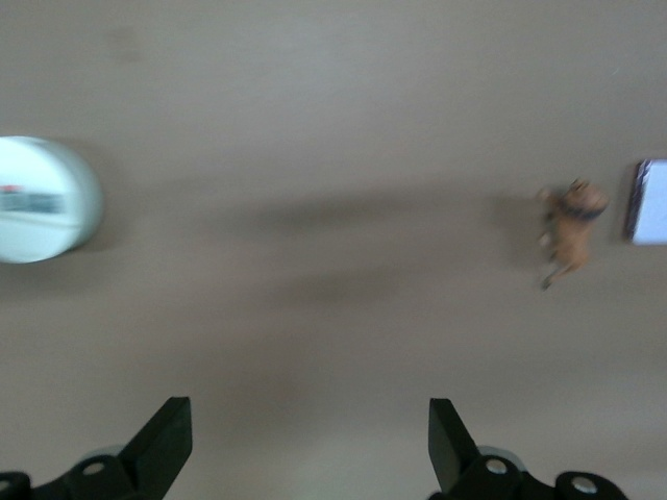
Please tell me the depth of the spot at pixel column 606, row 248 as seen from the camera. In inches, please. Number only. 18
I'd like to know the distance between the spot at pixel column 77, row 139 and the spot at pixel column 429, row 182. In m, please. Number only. 0.35
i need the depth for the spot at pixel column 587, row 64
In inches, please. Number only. 15
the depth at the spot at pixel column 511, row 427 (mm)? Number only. 520
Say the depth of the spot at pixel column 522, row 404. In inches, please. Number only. 20
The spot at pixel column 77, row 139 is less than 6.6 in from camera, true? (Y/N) N
